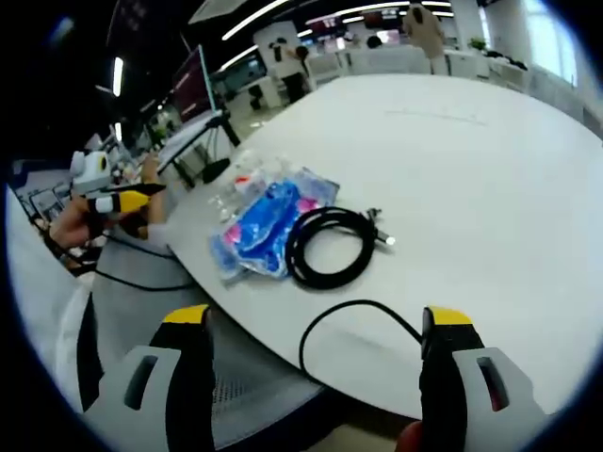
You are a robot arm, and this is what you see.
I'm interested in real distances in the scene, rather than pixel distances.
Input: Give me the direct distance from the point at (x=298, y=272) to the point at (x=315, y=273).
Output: 2 cm.
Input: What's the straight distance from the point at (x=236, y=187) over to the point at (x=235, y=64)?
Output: 473 cm.
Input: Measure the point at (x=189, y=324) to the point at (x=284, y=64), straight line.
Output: 352 cm.
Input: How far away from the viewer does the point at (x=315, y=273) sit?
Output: 21 cm.
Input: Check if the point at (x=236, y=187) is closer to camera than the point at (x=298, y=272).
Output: No.
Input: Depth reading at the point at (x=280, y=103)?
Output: 347 cm.
